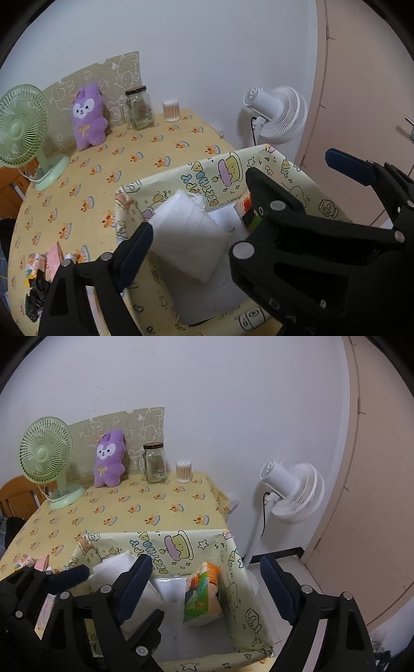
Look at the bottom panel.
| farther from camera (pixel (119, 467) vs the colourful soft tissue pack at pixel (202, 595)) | Pixel (119, 467) |
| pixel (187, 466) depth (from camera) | 53.6 centimeters |
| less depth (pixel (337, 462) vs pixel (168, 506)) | Pixel (168, 506) |
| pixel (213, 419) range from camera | 56.4 centimeters |
